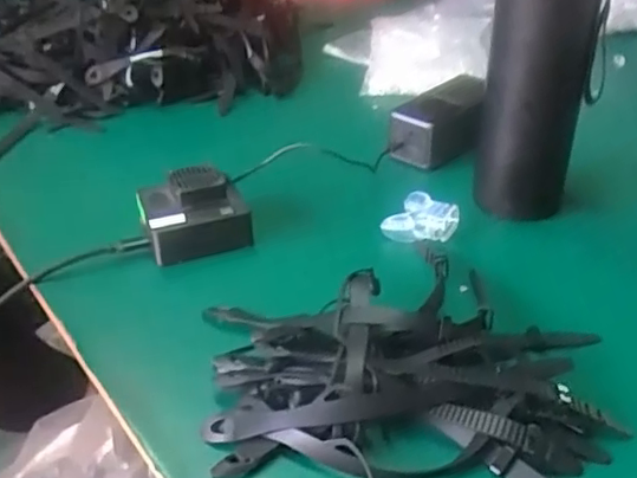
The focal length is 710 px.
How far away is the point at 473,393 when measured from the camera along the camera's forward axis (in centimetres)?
40.2

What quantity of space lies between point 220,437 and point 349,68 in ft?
1.925

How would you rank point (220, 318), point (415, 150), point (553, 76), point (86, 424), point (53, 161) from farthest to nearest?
point (86, 424)
point (53, 161)
point (415, 150)
point (553, 76)
point (220, 318)

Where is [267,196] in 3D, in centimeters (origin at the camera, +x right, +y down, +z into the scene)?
(-4.3, -3.5, 60.4)

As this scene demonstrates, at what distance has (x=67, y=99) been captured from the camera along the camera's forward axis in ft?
2.580

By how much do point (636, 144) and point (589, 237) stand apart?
9.35 inches

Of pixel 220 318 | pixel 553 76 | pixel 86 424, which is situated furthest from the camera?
pixel 86 424

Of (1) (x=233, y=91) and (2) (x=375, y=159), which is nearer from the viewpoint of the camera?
(2) (x=375, y=159)

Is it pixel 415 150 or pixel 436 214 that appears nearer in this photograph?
pixel 436 214

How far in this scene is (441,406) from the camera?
1.307ft

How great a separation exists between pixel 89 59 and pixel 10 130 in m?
0.128

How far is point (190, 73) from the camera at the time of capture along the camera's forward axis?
0.798m

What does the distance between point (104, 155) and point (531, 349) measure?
0.497 metres

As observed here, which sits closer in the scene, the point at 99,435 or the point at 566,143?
the point at 566,143

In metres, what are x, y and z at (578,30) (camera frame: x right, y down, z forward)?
(0.192, -0.154, 0.519)

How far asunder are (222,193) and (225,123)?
229mm

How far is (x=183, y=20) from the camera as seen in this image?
2.684 ft

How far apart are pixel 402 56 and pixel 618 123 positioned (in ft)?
0.838

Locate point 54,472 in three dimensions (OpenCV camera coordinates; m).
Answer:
(-0.364, 0.323, 1.002)

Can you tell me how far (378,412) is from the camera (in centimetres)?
38.8

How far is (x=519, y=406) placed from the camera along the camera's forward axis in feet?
1.304

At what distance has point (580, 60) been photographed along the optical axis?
0.535 meters

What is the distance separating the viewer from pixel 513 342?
466 mm
